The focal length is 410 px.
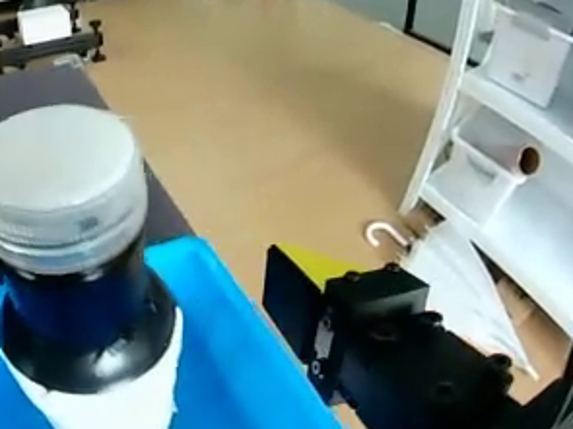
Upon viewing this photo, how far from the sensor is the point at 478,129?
1.33 metres

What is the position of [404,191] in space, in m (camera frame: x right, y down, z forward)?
(0.504, -0.071, 1.694)

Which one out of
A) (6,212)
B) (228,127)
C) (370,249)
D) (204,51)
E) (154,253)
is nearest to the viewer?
(6,212)

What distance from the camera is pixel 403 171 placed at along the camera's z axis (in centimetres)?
179.4

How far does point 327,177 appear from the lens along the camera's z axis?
1.71 m

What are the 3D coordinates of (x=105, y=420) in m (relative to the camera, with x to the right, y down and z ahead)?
(-0.053, 0.076, 0.122)

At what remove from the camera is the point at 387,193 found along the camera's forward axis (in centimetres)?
167.5

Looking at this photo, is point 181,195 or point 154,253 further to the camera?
point 181,195

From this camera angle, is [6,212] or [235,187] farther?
[235,187]

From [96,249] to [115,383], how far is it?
1.94 inches

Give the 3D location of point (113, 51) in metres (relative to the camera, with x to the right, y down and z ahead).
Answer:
(-1.076, -1.032, 2.287)

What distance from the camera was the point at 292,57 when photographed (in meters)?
2.52

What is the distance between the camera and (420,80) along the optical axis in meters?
2.52

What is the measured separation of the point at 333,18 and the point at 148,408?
138.58 inches

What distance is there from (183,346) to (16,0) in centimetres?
356.0

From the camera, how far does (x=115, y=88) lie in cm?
197.9

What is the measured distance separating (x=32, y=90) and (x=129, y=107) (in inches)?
60.59

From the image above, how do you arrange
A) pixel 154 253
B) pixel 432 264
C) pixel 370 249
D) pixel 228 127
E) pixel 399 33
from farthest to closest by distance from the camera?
pixel 399 33 > pixel 228 127 > pixel 370 249 > pixel 432 264 > pixel 154 253

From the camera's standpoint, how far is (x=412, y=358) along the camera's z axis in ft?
0.23

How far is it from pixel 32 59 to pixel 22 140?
238.8 centimetres

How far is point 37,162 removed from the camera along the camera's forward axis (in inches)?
2.65

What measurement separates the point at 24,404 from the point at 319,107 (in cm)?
205.5
